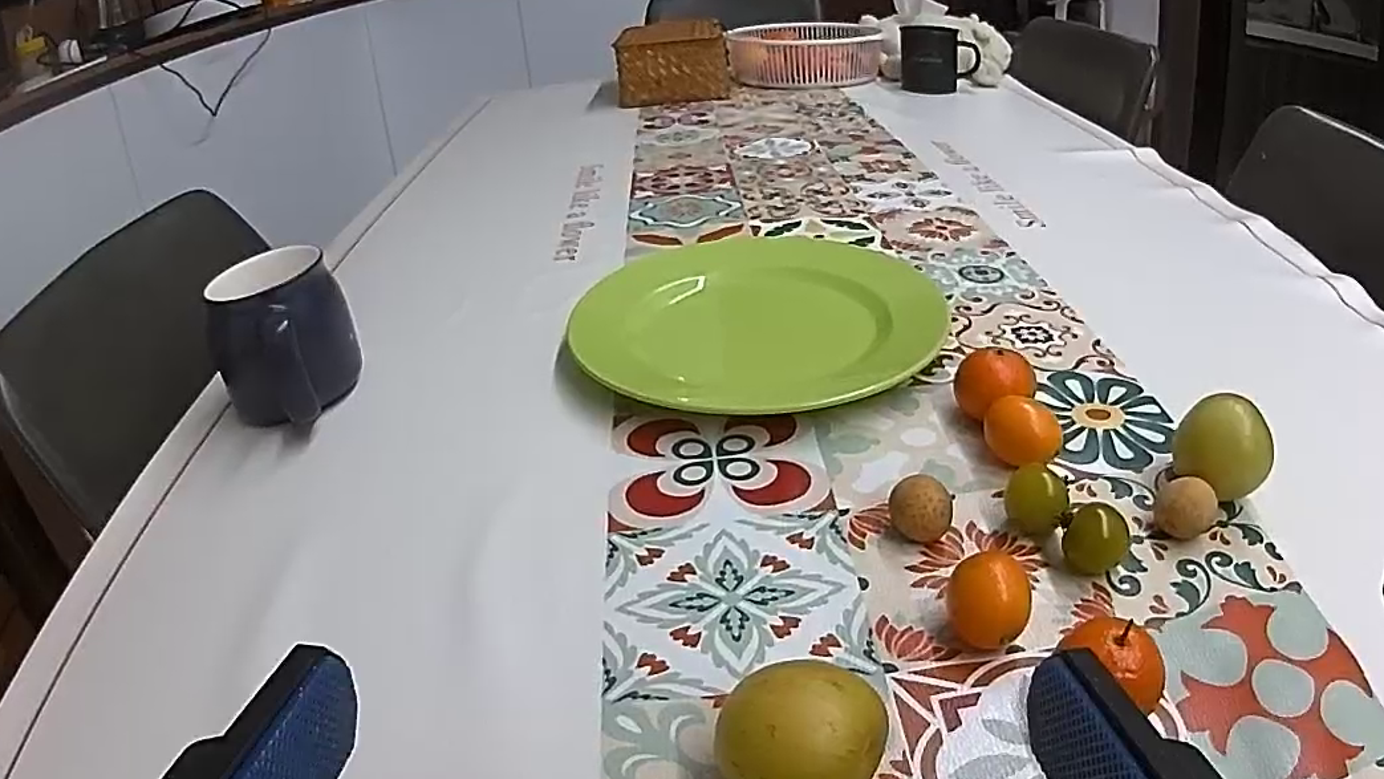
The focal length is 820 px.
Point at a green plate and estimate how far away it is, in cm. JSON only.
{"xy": [734, 325], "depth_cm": 48.4}
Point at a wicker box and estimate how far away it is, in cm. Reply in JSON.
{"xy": [668, 61], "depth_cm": 106.7}
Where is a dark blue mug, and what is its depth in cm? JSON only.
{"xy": [284, 343], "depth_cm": 40.4}
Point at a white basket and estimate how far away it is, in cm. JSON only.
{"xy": [770, 55], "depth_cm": 111.7}
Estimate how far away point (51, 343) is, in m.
0.42
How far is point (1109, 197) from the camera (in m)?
0.67
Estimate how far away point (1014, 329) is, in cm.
46.9
